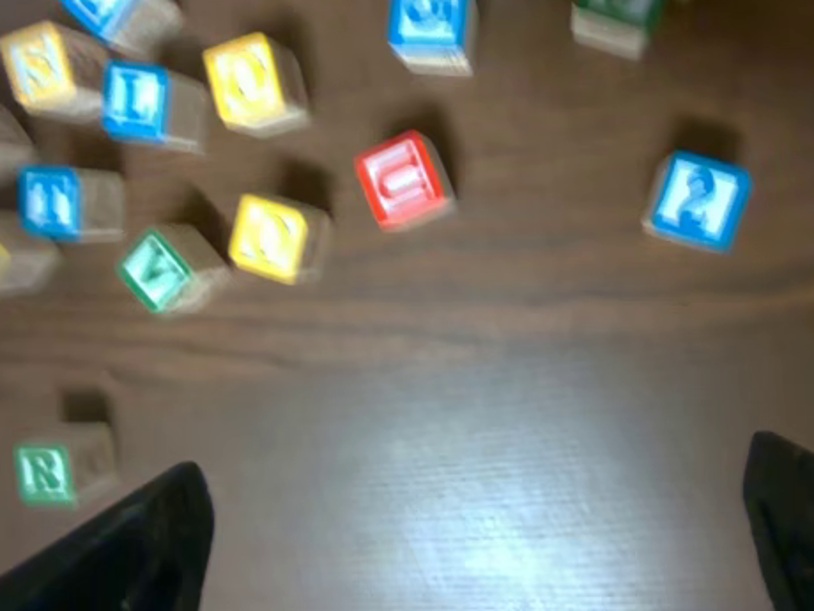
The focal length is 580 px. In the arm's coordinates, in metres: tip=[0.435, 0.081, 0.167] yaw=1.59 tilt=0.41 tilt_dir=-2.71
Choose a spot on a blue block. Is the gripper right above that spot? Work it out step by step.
Blue block: pixel (706, 186)
Where the gripper would land: (525, 347)
Error right in the picture ≈ 0.069 m
Error up in the picture ≈ 0.068 m
Picture right, in the arm's axes = (cos(yaw), sin(yaw)) = (cos(1.59), sin(1.59)) = (-0.019, 1.000)
Picture up, in the arm's axes = (-sin(yaw), cos(yaw)) = (-1.000, -0.019)
Move = error right * picture right + error up * picture up = 0.069 * (-0.019, 1.000) + 0.068 * (-1.000, -0.019) = (-0.069, 0.068) m
Goal = tip + move = (0.435, 0.081) + (-0.069, 0.068) = (0.366, 0.149) m
Distance to move = sqrt((-0.069)^2 + 0.068^2) = 0.097 m
Lined up (within 0.02 m)? 0.097 >= 0.02, so no
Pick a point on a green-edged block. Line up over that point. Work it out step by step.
Green-edged block: pixel (156, 273)
Where the gripper would land: (525, 347)
Error right in the picture ≈ -0.164 m
Error up in the picture ≈ 0.032 m
Picture right, in the arm's axes = (cos(yaw), sin(yaw)) = (cos(1.59), sin(1.59)) = (-0.019, 1.000)
Picture up, in the arm's axes = (-sin(yaw), cos(yaw)) = (-1.000, -0.019)
Move = error right * picture right + error up * picture up = -0.164 * (-0.019, 1.000) + 0.032 * (-1.000, -0.019) = (-0.029, -0.165) m
Goal = tip + move = (0.435, 0.081) + (-0.029, -0.165) = (0.406, -0.084) m
Distance to move = sqrt((-0.029)^2 + (-0.165)^2) = 0.168 m
Lined up before the move (within 0.02 m)? 0.168 >= 0.02, so no
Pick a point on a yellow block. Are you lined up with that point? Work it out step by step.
Yellow block: pixel (271, 227)
Where the gripper would land: (525, 347)
Error right in the picture ≈ -0.107 m
Error up in the picture ≈ 0.053 m
Picture right, in the arm's axes = (cos(yaw), sin(yaw)) = (cos(1.59), sin(1.59)) = (-0.019, 1.000)
Picture up, in the arm's axes = (-sin(yaw), cos(yaw)) = (-1.000, -0.019)
Move = error right * picture right + error up * picture up = -0.107 * (-0.019, 1.000) + 0.053 * (-1.000, -0.019) = (-0.051, -0.108) m
Goal = tip + move = (0.435, 0.081) + (-0.051, -0.108) = (0.384, -0.027) m
Distance to move = sqrt((-0.051)^2 + (-0.108)^2) = 0.119 m
Lined up (within 0.02 m)? 0.119 >= 0.02, so no
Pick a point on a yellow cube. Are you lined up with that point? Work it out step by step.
Yellow cube: pixel (250, 64)
Where the gripper would land: (525, 347)
Error right in the picture ≈ -0.115 m
Error up in the picture ≈ 0.120 m
Picture right, in the arm's axes = (cos(yaw), sin(yaw)) = (cos(1.59), sin(1.59)) = (-0.019, 1.000)
Picture up, in the arm's axes = (-sin(yaw), cos(yaw)) = (-1.000, -0.019)
Move = error right * picture right + error up * picture up = -0.115 * (-0.019, 1.000) + 0.120 * (-1.000, -0.019) = (-0.118, -0.117) m
Goal = tip + move = (0.435, 0.081) + (-0.118, -0.117) = (0.317, -0.036) m
Distance to move = sqrt((-0.118)^2 + (-0.117)^2) = 0.166 m
Lined up (within 0.02 m)? 0.166 >= 0.02, so no
